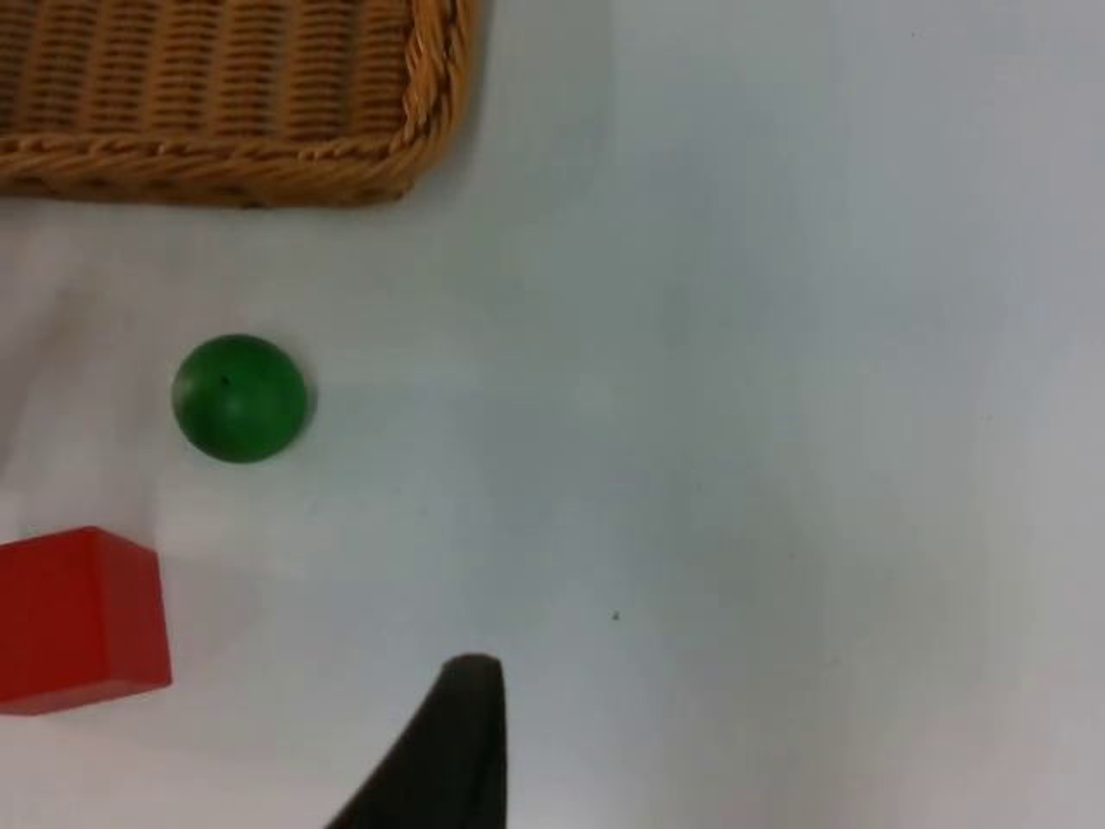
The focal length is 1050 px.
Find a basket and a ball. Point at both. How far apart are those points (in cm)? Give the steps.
Basket: at (261, 121), depth ≈ 41.0 cm
Ball: at (240, 398), depth ≈ 35.0 cm
Gap across the image ≈ 11.0 cm
Depth gap = 41.0 − 35.0 = 6.0 cm
Distance = √(gap across the image² + depth gap²) = √(11.0² + 6.0²) = 12.5 cm
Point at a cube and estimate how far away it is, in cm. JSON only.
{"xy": [78, 619], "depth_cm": 31.8}
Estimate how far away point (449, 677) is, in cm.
10.9
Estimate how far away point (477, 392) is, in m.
0.388
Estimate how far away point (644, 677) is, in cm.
35.6
